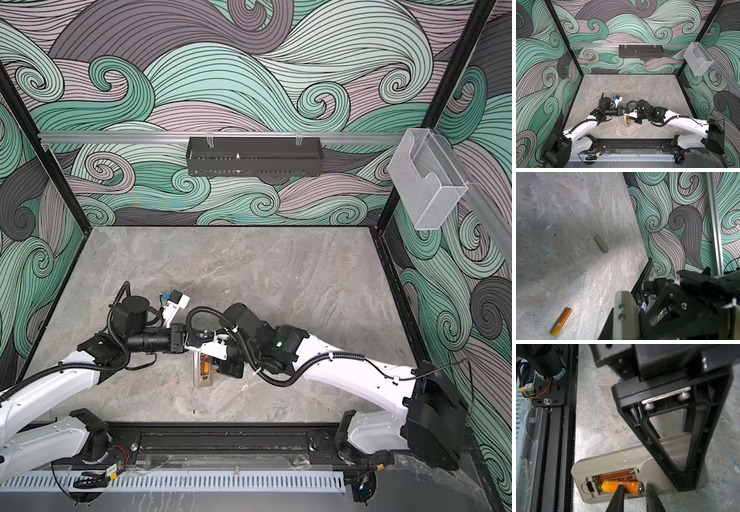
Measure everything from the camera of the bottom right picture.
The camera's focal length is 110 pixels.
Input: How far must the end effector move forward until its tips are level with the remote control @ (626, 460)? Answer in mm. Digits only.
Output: 14
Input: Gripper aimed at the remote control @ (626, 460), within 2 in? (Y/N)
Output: Y
